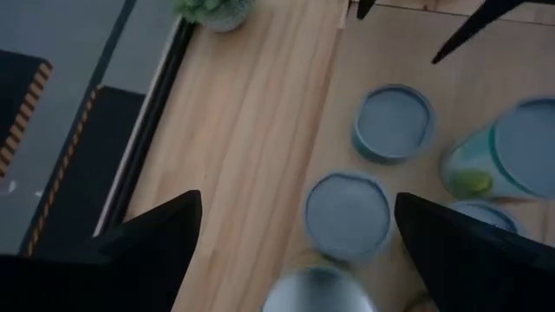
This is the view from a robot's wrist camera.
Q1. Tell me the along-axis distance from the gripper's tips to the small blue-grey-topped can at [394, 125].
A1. 13.3 cm

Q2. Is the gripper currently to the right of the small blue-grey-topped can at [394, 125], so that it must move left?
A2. nope

